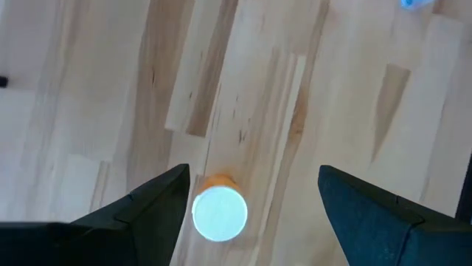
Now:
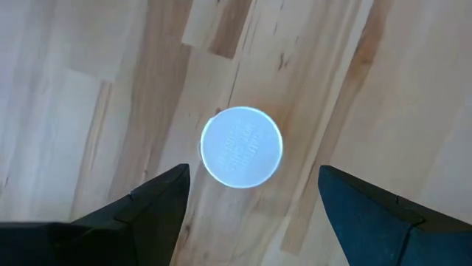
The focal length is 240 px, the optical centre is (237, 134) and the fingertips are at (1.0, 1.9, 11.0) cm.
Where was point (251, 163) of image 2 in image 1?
[226, 225]
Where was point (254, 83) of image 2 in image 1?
[222, 154]
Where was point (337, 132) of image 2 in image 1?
[284, 183]
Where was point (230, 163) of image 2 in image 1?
[212, 225]
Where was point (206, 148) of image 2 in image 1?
[196, 216]
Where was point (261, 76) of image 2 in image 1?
[227, 148]
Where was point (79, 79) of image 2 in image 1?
[81, 161]
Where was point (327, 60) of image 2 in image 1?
[272, 133]
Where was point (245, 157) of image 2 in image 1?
[223, 221]
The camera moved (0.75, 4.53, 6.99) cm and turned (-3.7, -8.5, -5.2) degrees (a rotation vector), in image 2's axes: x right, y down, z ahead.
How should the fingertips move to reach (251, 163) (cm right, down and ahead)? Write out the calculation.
Match in image 1: (226, 225)
Lens distortion: small
With the camera's turn undone = (226, 225) rotated by (3.7, 8.5, 5.2) degrees = (254, 208)
Shift in y = 208 - 163 = 45 px
Pixels from centre = 208 - 134 = 74 px
Depth = (focal length × move down - pixels from centre × move ahead) / shift = (240 × 4.53 - 74 × 6.99) / 45 = (1087.2 - 517.26) / 45 = 569.94 / 45 = 12.7 cm
Right of the camera = (x - centre x) × depth / focal length = (251 - 237) × 12.7 / 240 = 0.7 cm
Down from the camera = (y - centre y) × depth / focal length = (163 - 134) × 12.7 / 240 = 1.5 cm
Offset = (right, down, depth) - fingertips = (0.7, 1.5, 12.7) - (1.0, 1.9, 11.0) = (-0.3, -0.4, 1.7) cm
Is that point where the fingertips would close? no
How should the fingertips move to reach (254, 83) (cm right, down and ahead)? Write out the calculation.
Match in image 1: (222, 154)
Lens distortion: small
With the camera's turn undone = (222, 154) rotated by (3.7, 8.5, 5.2) degrees = (257, 139)
Shift in y = 139 - 83 = 56 px
Pixels from centre = 139 - 134 = 5 px
Depth = (focal length × move down - pixels from centre × move ahead) / shift = (240 × 4.53 - 5 × 6.99) / 56 = (1087.2 - 34.95) / 56 = 1052.25 / 56 = 18.8 cm
Right of the camera = (x - centre x) × depth / focal length = (254 - 237) × 18.8 / 240 = 1.3 cm
Down from the camera = (y - centre y) × depth / focal length = (83 - 134) × 18.8 / 240 = -4.0 cm
Offset = (right, down, depth) - fingertips = (1.3, -4.0, 18.8) - (1.0, 1.9, 11.0) = (0.3, -5.9, 7.8) cm
Is that point where the fingertips would close? no
